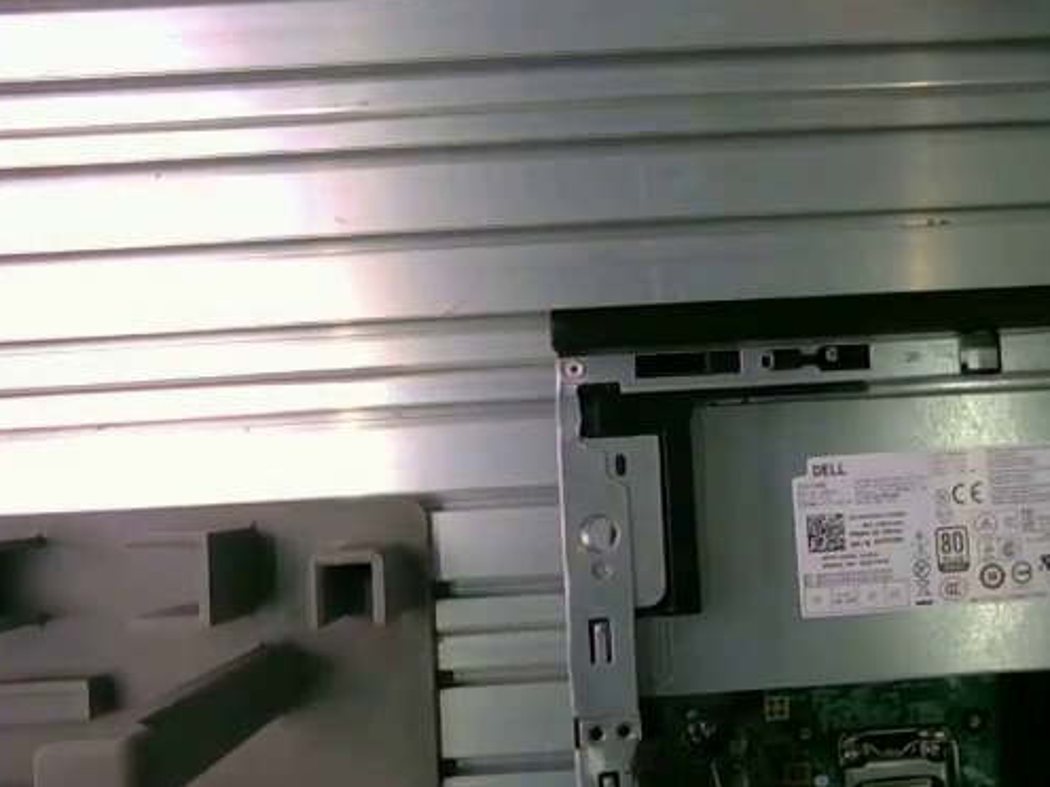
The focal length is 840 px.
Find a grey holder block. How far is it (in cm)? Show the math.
Location: (233, 578)
Endpoints: (199, 533), (206, 626)
Apparent span = sqrt((206 - 199)^2 + (626 - 533)^2) = 93 px
Actual span: about 3.7 cm
Depth = focal length * actual span / apparent span = 840 * 3.7 / 93 = 33.4 cm
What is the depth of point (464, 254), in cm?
38.2
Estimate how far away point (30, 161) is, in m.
0.38
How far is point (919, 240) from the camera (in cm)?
38.7
